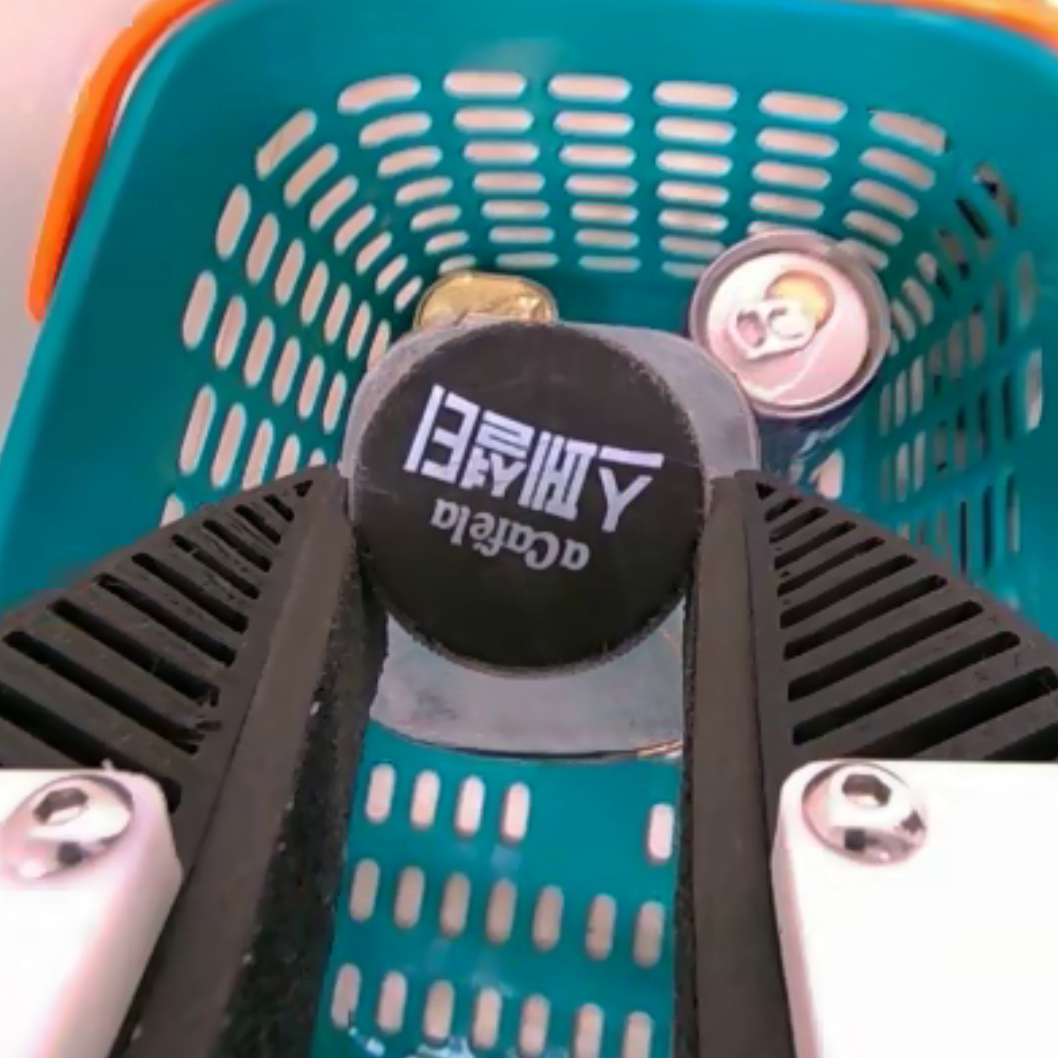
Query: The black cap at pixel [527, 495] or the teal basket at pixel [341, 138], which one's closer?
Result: The black cap is closer to the camera.
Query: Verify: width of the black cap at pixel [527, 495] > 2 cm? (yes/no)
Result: yes
